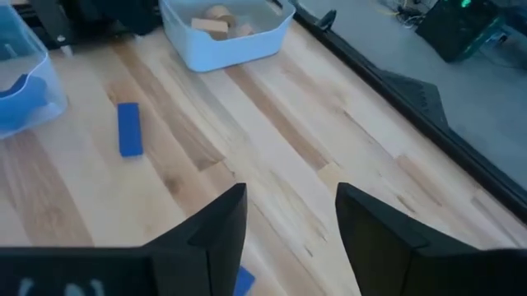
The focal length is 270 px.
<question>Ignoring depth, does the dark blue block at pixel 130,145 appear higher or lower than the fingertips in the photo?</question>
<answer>higher</answer>
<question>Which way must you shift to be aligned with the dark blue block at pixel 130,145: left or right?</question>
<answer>left</answer>
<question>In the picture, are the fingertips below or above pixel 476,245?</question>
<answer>above</answer>
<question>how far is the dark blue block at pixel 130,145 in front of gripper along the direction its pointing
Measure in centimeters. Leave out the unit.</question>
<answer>21</answer>
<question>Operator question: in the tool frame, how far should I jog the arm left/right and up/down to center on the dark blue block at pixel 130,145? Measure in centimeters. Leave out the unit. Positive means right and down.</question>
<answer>-18, 5</answer>
